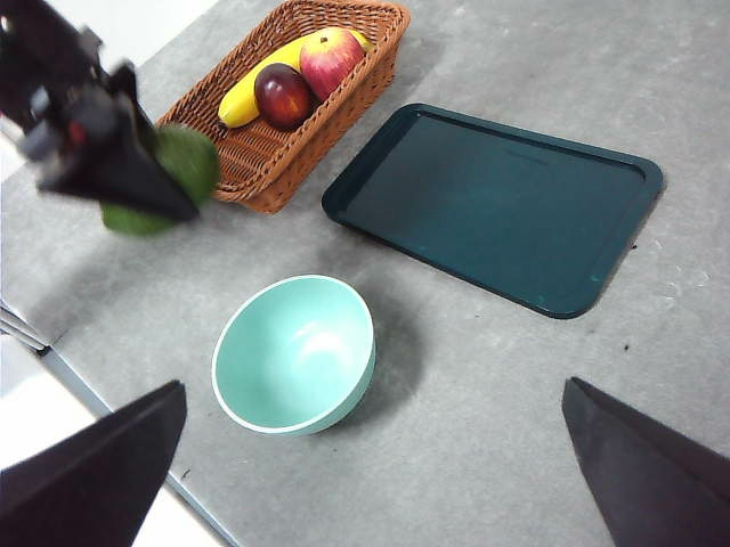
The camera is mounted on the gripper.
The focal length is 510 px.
> What's the camera depth reading for the banana at column 245, row 90?
Roughly 569 millimeters from the viewpoint.
> So how far away from us is the apple at column 331, row 60 in this picture?
Estimated at 526 millimeters.
> I'd like the distance from the camera to the dark tray at column 492, row 205.
It's roughly 448 millimeters from the lens.
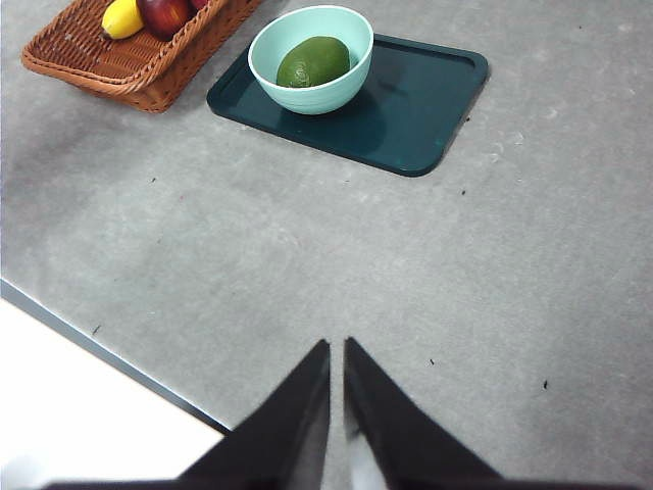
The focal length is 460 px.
> What's the camera depth reading for the dark tray at column 408, row 112?
Roughly 451 millimeters from the viewpoint.
> So how far away from us is the olive-green avocado at column 312, row 61 in this picture?
Estimated at 432 millimeters.
> I'd like the distance from the camera to the point at column 536, row 402.
It's roughly 303 millimeters from the lens.
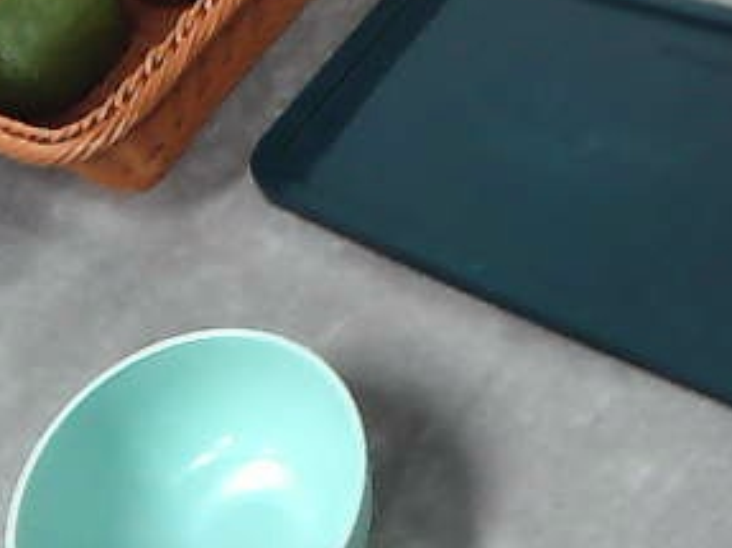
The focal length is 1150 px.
> What's the camera depth reading for the wicker basket at column 139, row 149?
Roughly 499 millimeters from the viewpoint.
> So how far away from us is the bowl at column 192, row 505 in this picture?
Estimated at 407 millimeters.
> I'd like the distance from the camera to the avocado at column 52, row 34.
It's roughly 523 millimeters from the lens.
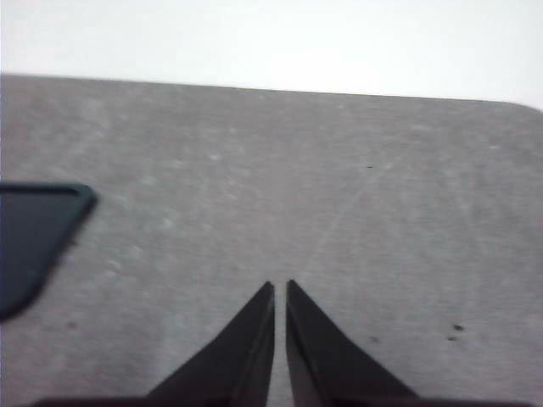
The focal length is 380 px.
> What's the camera depth reading for the black tray at column 33, row 230?
Roughly 320 millimeters from the viewpoint.
> So how far away from us is the point at column 524, row 295 in this picture?
Estimated at 303 millimeters.
> I'd like the distance from the camera to the point at column 386, row 360.
It's roughly 244 millimeters from the lens.
